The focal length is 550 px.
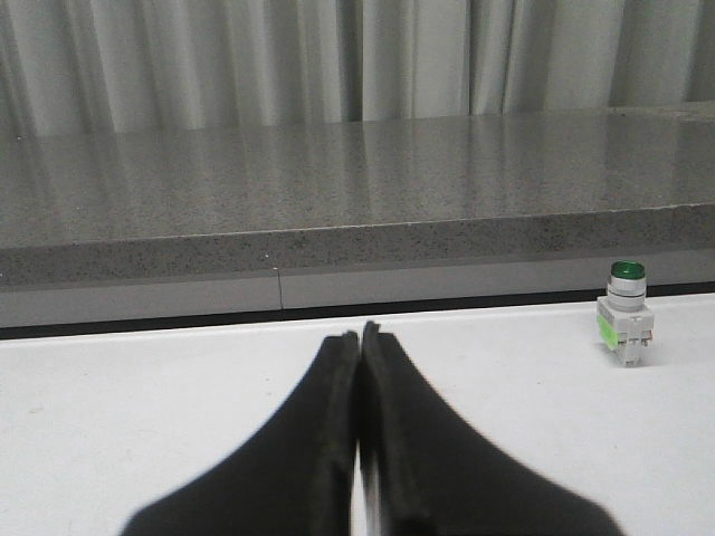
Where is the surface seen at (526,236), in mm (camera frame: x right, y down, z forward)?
(158, -7, 517)

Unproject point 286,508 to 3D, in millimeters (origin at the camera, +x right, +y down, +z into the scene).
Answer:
(-8, 29, 61)

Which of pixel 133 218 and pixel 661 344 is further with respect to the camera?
pixel 133 218

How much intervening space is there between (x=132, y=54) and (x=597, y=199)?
2.951ft

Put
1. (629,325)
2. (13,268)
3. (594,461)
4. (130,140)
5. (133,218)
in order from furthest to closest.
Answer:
(130,140), (133,218), (13,268), (629,325), (594,461)

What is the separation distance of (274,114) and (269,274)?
688 mm

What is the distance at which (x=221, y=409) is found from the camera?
420 millimetres

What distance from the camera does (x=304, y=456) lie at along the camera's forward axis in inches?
2.86

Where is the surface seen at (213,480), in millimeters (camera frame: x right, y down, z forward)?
(-17, 29, 67)

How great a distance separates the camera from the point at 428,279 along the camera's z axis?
54.4 cm

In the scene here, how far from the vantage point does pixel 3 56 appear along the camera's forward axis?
40.92 inches

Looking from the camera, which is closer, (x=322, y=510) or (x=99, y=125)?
(x=322, y=510)

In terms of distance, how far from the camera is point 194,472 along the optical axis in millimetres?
361

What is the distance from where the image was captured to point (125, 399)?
0.44 m

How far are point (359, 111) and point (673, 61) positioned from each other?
676 millimetres

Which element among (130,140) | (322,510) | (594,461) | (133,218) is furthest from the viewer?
(130,140)

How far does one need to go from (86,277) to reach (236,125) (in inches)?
28.24

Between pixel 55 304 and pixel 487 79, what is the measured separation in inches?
35.37

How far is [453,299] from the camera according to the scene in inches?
21.94

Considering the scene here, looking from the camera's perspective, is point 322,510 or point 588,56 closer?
point 322,510

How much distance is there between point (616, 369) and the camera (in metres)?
0.45

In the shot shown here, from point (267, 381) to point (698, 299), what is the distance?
42.4cm

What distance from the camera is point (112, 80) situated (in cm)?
104.8
